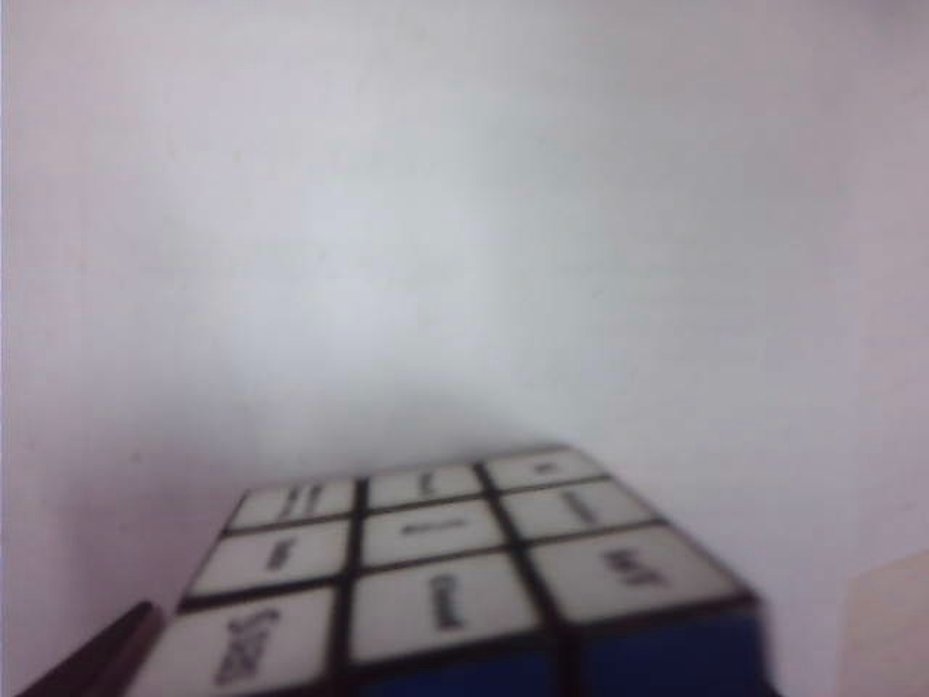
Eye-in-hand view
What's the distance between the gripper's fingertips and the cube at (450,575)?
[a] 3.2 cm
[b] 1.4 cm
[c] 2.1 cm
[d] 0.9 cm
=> [a] 3.2 cm
